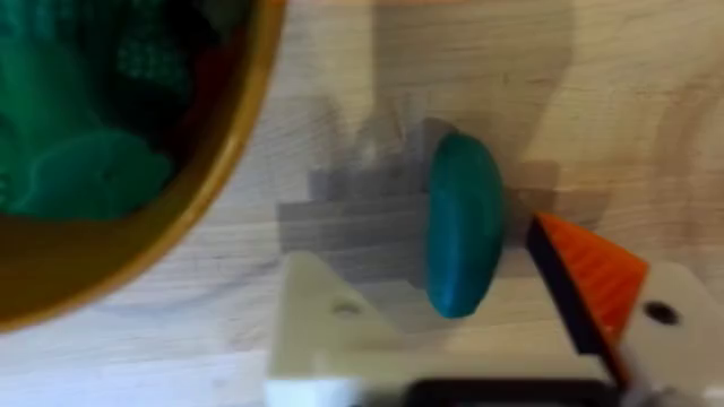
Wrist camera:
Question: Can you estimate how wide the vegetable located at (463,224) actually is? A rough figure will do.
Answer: 1 inch

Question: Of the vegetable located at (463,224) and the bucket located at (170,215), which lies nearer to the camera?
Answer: the bucket

